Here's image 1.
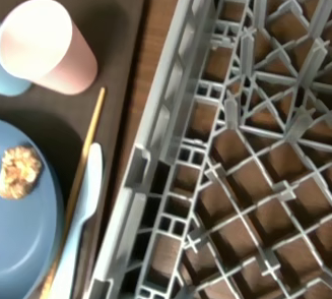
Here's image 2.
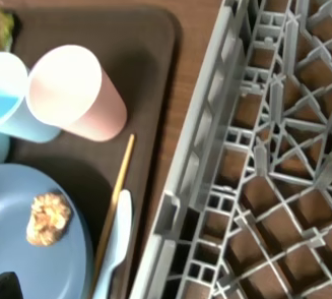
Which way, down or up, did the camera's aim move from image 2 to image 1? Down.
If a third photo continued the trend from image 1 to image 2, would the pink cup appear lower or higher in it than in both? Lower.
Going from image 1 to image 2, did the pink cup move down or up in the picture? Down.
